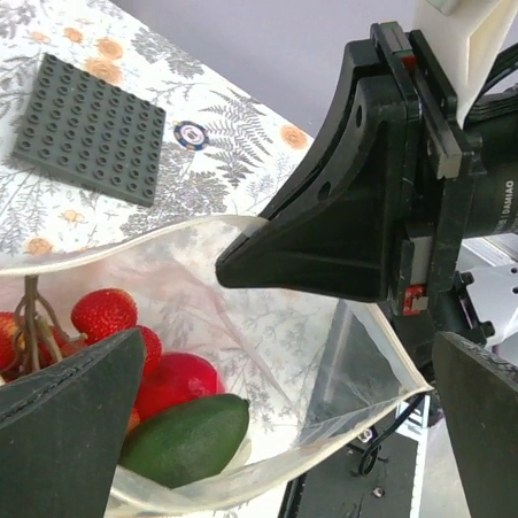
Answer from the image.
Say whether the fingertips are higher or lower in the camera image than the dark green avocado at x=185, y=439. The fingertips are higher in the camera image.
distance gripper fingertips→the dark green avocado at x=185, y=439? 17.0 cm in a straight line.
